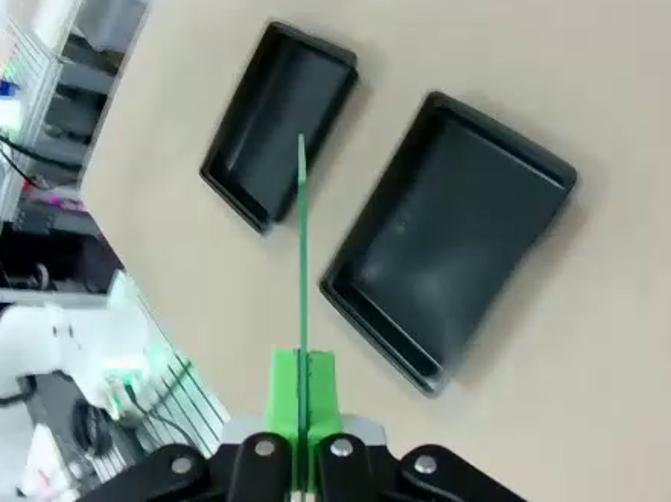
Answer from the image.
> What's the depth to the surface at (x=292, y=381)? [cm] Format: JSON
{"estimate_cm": 13.3}
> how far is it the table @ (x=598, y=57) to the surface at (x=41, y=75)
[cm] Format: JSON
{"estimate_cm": 171.5}
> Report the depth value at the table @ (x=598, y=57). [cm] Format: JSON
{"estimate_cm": 35.1}
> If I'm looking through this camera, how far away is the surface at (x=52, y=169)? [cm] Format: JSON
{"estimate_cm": 197.4}
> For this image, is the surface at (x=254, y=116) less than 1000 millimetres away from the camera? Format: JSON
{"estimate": true}
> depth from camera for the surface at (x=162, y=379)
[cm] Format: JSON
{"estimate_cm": 87.2}
